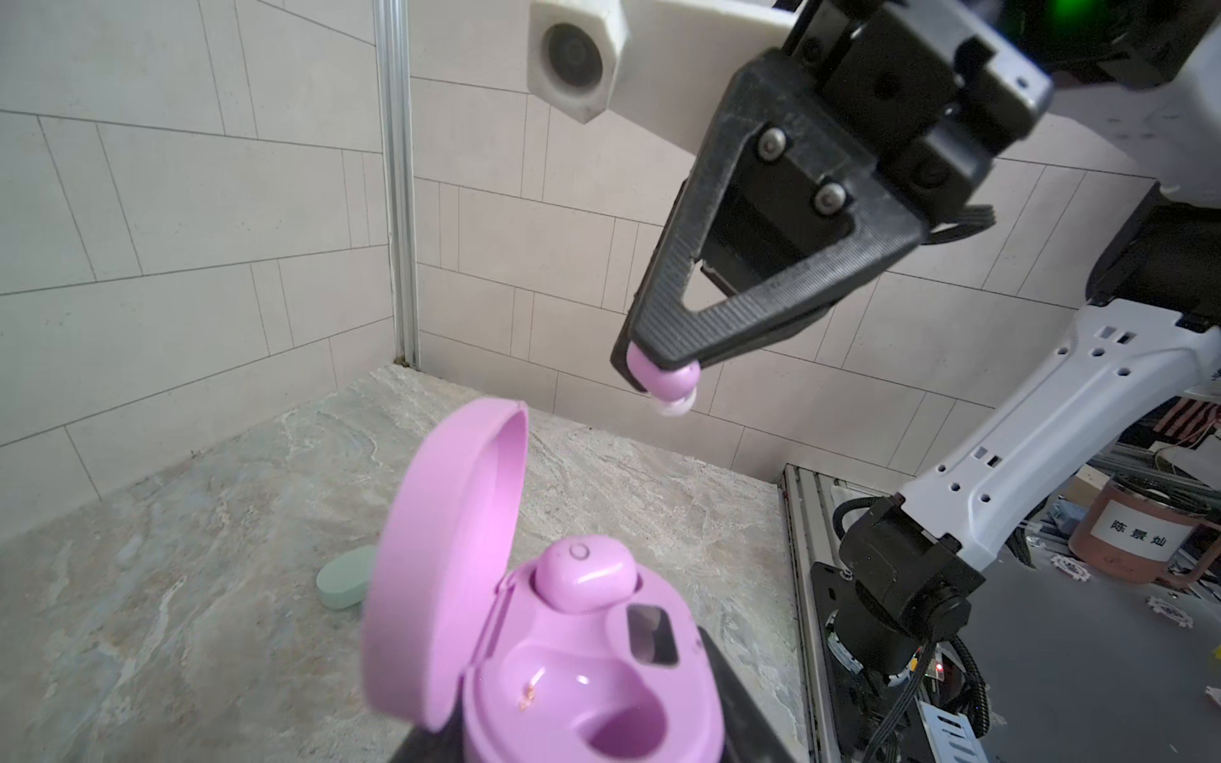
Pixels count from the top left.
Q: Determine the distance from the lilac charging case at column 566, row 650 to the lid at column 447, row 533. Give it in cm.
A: 3 centimeters
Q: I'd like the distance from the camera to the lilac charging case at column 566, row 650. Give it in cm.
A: 7 centimeters
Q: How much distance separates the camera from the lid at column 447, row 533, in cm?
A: 6 centimeters
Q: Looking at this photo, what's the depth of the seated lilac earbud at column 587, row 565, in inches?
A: 3 inches
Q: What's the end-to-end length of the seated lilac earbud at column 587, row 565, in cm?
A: 2 centimeters
